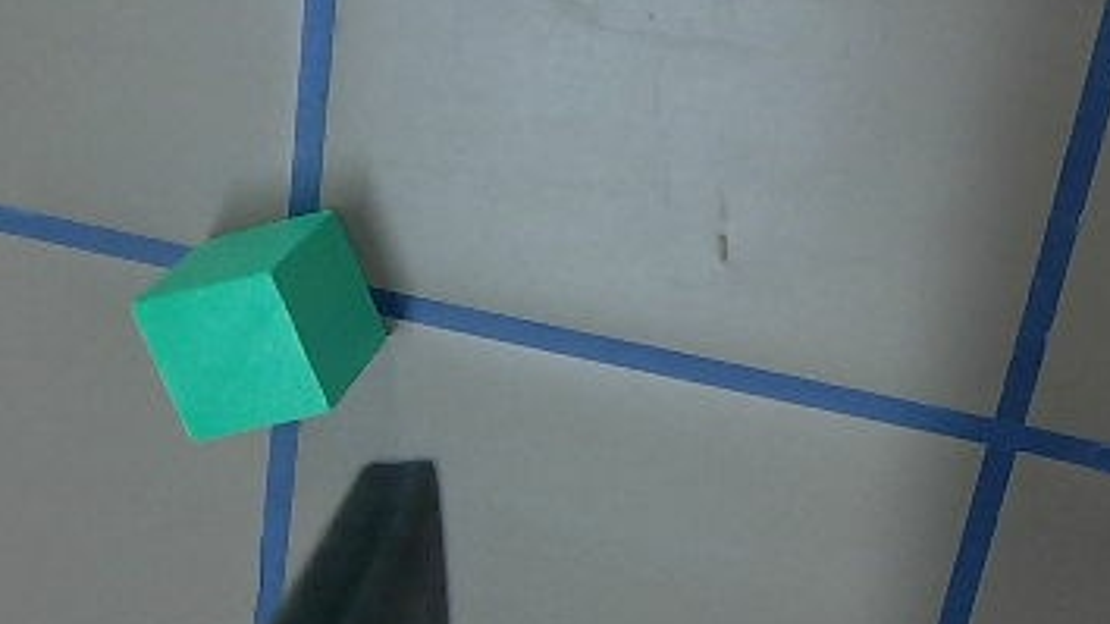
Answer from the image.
<question>Ignore everything else; how wide is the green cube?
[A] 3.1 centimeters [B] 9.6 centimeters [C] 6.6 centimeters [D] 4.5 centimeters</question>
<answer>[C]</answer>
